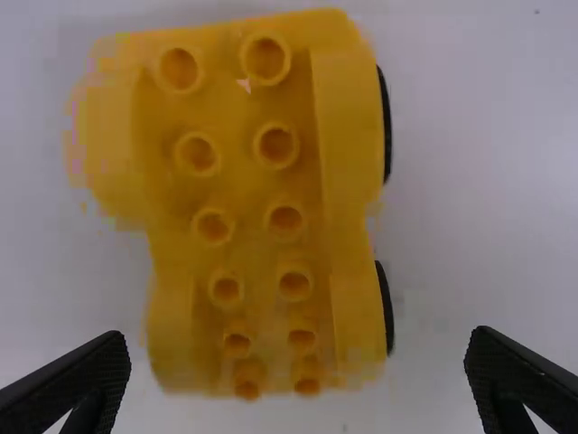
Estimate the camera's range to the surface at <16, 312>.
11.6 centimetres

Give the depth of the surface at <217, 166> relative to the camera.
7.2 centimetres

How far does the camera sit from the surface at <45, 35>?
8.4 centimetres

